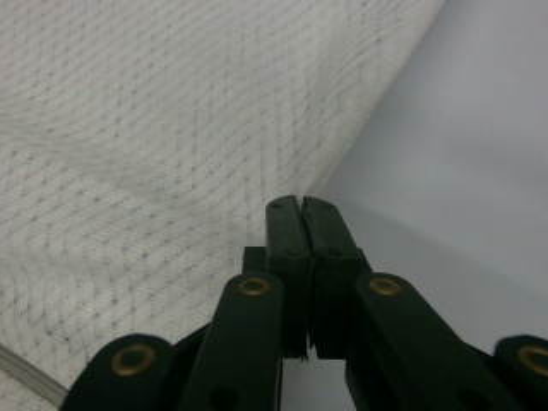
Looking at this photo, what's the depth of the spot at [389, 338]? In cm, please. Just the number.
5.9
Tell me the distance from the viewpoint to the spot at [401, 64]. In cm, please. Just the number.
13.7
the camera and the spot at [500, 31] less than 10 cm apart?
no
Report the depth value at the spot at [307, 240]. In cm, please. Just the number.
8.7
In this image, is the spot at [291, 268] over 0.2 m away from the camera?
no
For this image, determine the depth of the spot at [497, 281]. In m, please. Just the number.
0.139
